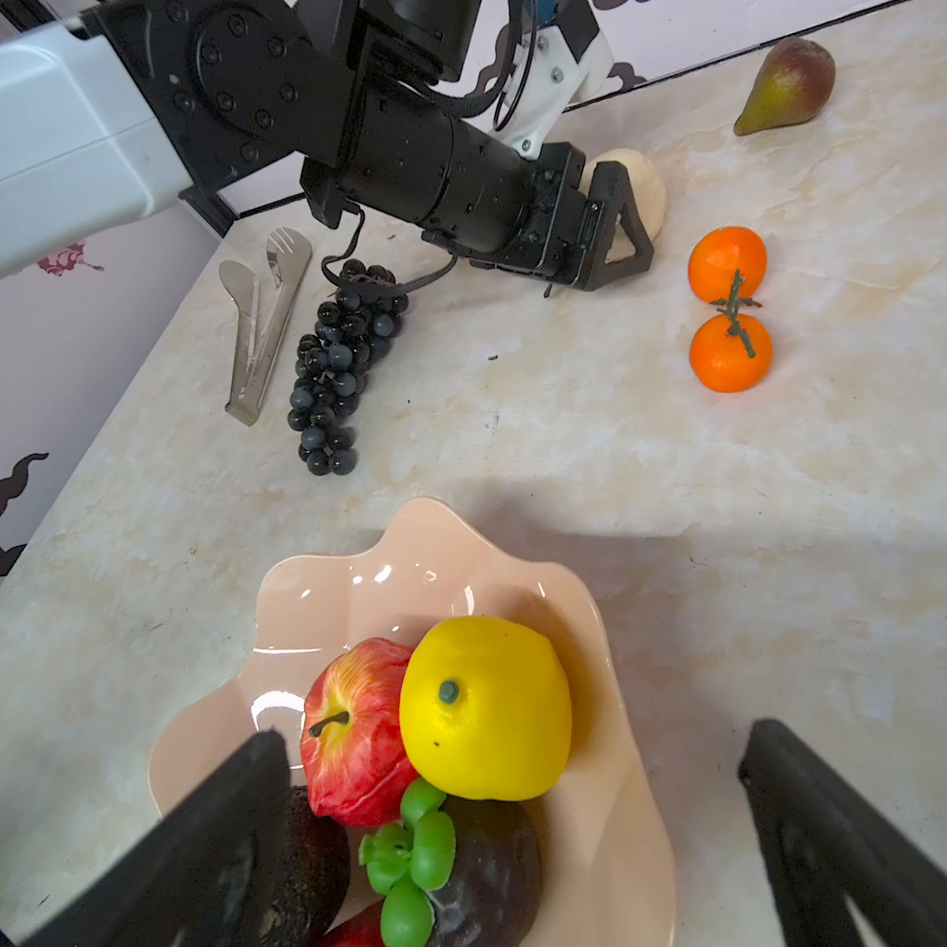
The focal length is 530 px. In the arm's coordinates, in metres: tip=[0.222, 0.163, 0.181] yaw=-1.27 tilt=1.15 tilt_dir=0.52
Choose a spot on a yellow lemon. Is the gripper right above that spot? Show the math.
Yellow lemon: pixel (486, 708)
Where the gripper would land: (654, 802)
Error right in the image ≈ -0.043 m
Error up in the image ≈ 0.024 m
Image right, in the arm's axes = (cos(yaw), sin(yaw)) = (cos(-1.27), sin(-1.27)) = (0.296, -0.955)
Image up, in the arm's axes = (-sin(yaw), cos(yaw)) = (0.955, 0.296)
Move = error right * image right + error up * image up = -0.043 * (0.296, -0.955) + 0.024 * (0.955, 0.296) = (0.010, 0.048) m
Goal = tip + move = (0.222, 0.163) + (0.010, 0.048) = (0.232, 0.211) m
Length of the move = sqrt(0.010^2 + 0.048^2) = 0.049 m
Lined up (within 0.02 m)? 0.049 >= 0.02, so no
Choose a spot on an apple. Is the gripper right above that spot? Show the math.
Apple: pixel (360, 771)
Where the gripper would land: (654, 802)
Error right in the image ≈ -0.114 m
Error up in the image ≈ 0.013 m
Image right, in the arm's axes = (cos(yaw), sin(yaw)) = (cos(-1.27), sin(-1.27)) = (0.296, -0.955)
Image up, in the arm's axes = (-sin(yaw), cos(yaw)) = (0.955, 0.296)
Move = error right * image right + error up * image up = -0.114 * (0.296, -0.955) + 0.013 * (0.955, 0.296) = (-0.021, 0.113) m
Goal = tip + move = (0.222, 0.163) + (-0.021, 0.113) = (0.201, 0.276) m
Length of the move = sqrt((-0.021)^2 + 0.113^2) = 0.115 m
Lined up (within 0.02 m)? 0.115 >= 0.02, so no
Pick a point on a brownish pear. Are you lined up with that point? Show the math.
Brownish pear: pixel (791, 87)
Where the gripper would land: (654, 802)
Error right in the image ≈ 0.152 m
Error up in the image ≈ 0.377 m
Image right, in the arm's axes = (cos(yaw), sin(yaw)) = (cos(-1.27), sin(-1.27)) = (0.296, -0.955)
Image up, in the arm's axes = (-sin(yaw), cos(yaw)) = (0.955, 0.296)
Move = error right * image right + error up * image up = 0.152 * (0.296, -0.955) + 0.377 * (0.955, 0.296) = (0.405, -0.034) m
Goal = tip + move = (0.222, 0.163) + (0.405, -0.034) = (0.627, 0.129) m
Length of the move = sqrt(0.405^2 + (-0.034)^2) = 0.406 m
Lined up (within 0.02 m)? 0.406 >= 0.02, so no
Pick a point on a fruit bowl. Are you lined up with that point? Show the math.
Fruit bowl: pixel (434, 574)
Where the gripper would land: (654, 802)
Error right in the image ≈ -0.104 m
Error up in the image ≈ 0.101 m
Image right, in the arm's axes = (cos(yaw), sin(yaw)) = (cos(-1.27), sin(-1.27)) = (0.296, -0.955)
Image up, in the arm's axes = (-sin(yaw), cos(yaw)) = (0.955, 0.296)
Move = error right * image right + error up * image up = -0.104 * (0.296, -0.955) + 0.101 * (0.955, 0.296) = (0.066, 0.129) m
Goal = tip + move = (0.222, 0.163) + (0.066, 0.129) = (0.288, 0.292) m
Length of the move = sqrt(0.066^2 + 0.129^2) = 0.145 m
Lined up (within 0.02 m)? 0.145 >= 0.02, so no
